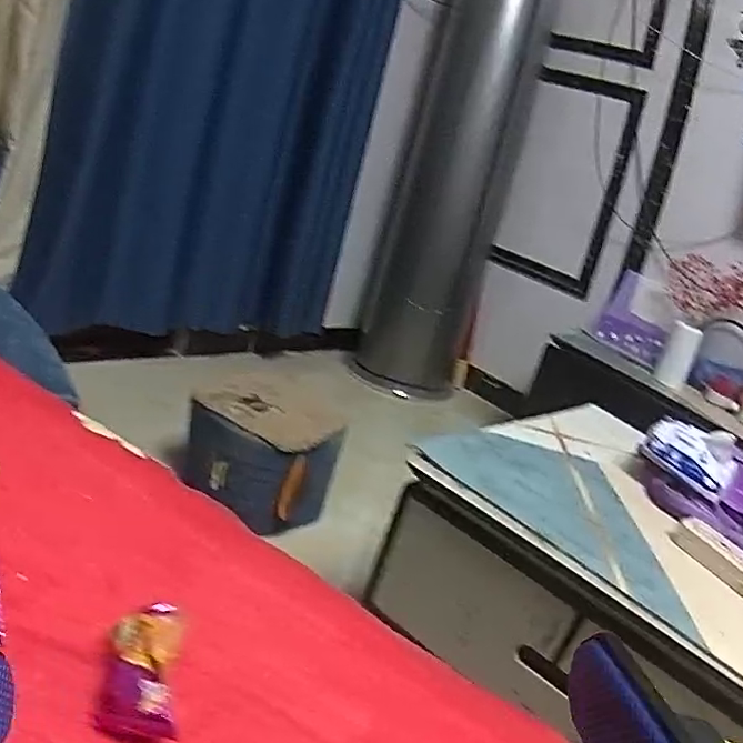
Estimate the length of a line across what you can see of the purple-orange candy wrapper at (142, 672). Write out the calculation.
True size ~ 2.5 cm
Edge pixels: (105, 669), (172, 675)
Size in the image = sqrt((172 - 105)**2 + (675 - 669)**2) = 67 px
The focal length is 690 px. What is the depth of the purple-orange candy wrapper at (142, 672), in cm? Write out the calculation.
Distance = focal length * true size / size in the image = 690 * 2.5 / 67 = 25.7 cm
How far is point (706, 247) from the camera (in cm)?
186.3
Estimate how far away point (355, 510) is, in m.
1.643
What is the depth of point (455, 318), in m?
2.404
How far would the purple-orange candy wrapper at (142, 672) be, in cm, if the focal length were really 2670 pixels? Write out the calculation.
Distance = focal length * true size / size in the image = 2670 * 2.5 / 67 = 99.6 cm
